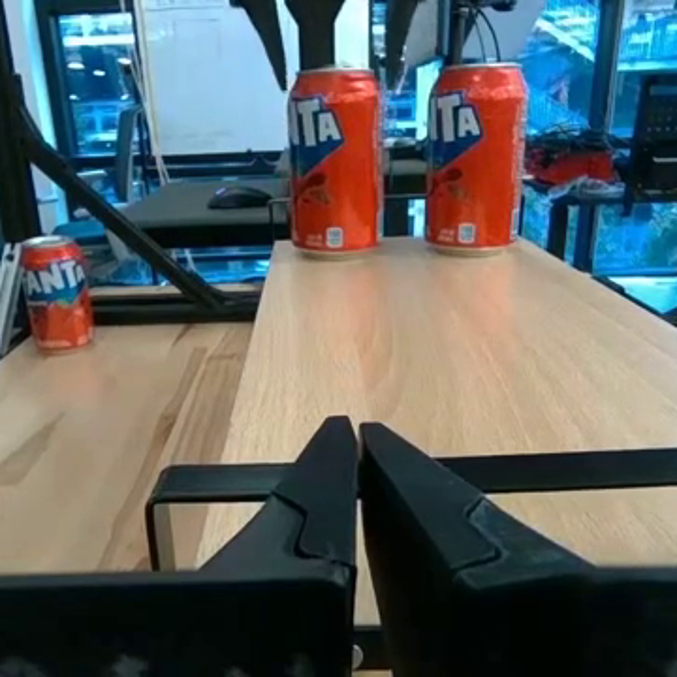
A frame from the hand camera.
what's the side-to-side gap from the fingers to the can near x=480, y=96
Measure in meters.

right 0.096 m

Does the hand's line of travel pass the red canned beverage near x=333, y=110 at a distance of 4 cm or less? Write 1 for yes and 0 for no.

0

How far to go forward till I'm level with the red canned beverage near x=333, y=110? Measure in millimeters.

322 mm

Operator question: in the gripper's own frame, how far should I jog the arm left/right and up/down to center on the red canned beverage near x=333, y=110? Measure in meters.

right 0.004 m and up 0.057 m

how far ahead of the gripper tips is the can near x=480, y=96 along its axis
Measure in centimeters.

31.6 cm

